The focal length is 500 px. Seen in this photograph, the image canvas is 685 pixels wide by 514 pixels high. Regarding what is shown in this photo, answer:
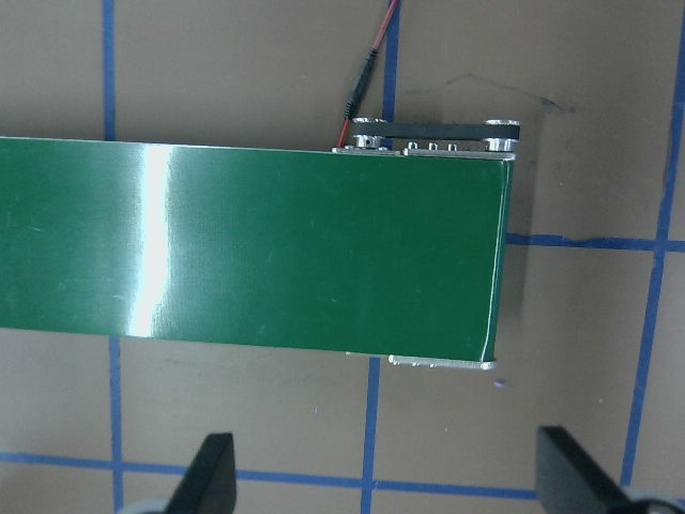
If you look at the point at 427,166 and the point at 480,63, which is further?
the point at 480,63

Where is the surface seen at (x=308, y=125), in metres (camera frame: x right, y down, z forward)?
(-0.033, -0.112, 0.425)

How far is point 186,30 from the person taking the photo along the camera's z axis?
418 mm

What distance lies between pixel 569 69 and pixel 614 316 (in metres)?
0.22

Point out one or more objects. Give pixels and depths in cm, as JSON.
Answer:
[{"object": "brown table", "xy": [578, 160], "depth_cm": 41.8}, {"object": "green conveyor belt", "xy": [252, 252], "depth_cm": 37.3}, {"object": "metal roller bracket", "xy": [439, 134], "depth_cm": 36.2}]

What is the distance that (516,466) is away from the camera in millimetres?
464

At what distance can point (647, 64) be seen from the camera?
15.89 inches

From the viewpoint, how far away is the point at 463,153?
0.35 metres

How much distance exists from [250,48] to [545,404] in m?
0.41

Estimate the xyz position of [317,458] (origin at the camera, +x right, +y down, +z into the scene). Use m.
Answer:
(-0.028, 0.194, 0.473)

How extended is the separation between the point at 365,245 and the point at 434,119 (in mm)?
133

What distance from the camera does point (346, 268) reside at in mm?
371

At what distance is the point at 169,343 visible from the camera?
1.517ft

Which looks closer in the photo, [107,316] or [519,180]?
[107,316]

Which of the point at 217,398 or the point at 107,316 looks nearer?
the point at 107,316

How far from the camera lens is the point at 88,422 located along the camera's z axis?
0.48 meters

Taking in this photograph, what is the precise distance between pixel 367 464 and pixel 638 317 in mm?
280

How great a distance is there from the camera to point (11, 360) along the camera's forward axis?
475 mm
